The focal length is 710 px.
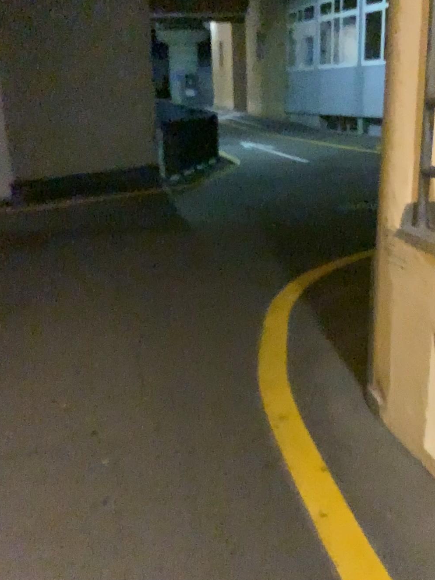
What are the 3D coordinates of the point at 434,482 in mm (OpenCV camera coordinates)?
(823, 729, 2628)

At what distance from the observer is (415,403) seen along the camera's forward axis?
2.88 m

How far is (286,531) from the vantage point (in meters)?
2.38

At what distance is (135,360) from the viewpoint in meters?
3.94

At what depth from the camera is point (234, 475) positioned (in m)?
2.74

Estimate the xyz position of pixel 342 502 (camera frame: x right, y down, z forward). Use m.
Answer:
(0.46, 0.77, 2.53)

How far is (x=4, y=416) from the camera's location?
330 centimetres

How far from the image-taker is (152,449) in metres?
2.97

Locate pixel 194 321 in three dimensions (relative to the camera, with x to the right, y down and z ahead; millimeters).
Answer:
(-145, 200, 4523)

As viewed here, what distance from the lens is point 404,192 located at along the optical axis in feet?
9.30

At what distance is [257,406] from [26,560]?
1370mm

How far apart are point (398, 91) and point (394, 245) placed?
598 mm

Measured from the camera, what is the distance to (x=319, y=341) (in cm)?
410

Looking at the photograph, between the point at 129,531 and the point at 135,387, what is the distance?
1.24 meters

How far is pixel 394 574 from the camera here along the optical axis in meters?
2.13

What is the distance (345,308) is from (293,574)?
2.66 meters
